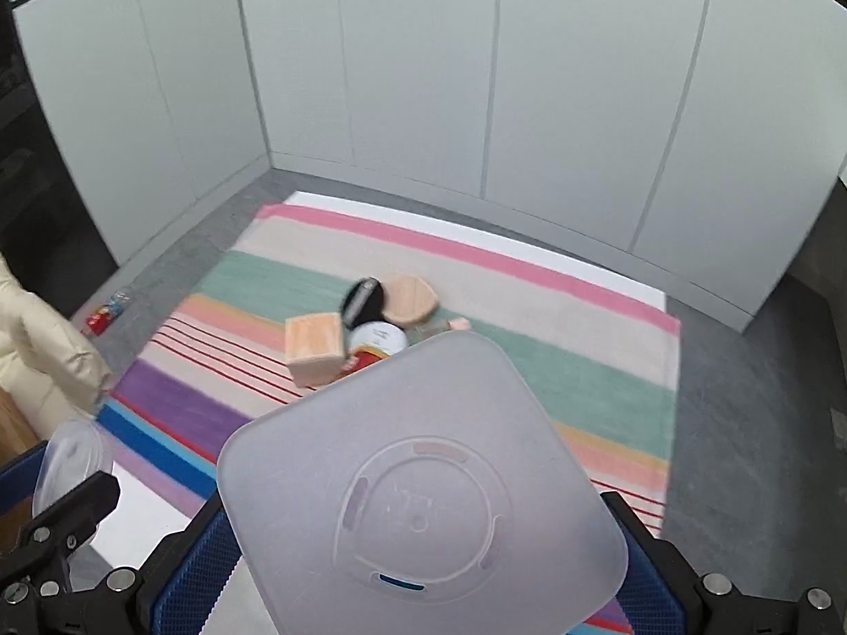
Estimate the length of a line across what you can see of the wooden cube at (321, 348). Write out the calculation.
Real span ≈ 5.3 cm
Endpoints: (284, 353), (344, 346)
Span in the image = √((344 - 284)² + (353 - 346)²) = 60 px
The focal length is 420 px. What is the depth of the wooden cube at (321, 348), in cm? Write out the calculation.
Depth = focal length × real span / span in the image = 420 × 5.3 / 60 = 37.1 cm
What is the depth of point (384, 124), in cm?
114.6
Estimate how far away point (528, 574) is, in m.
0.082
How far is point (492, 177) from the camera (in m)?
1.121
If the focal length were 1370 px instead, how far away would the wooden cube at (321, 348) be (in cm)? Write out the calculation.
Depth = focal length × real span / span in the image = 1370 × 5.3 / 60 = 121.0 cm
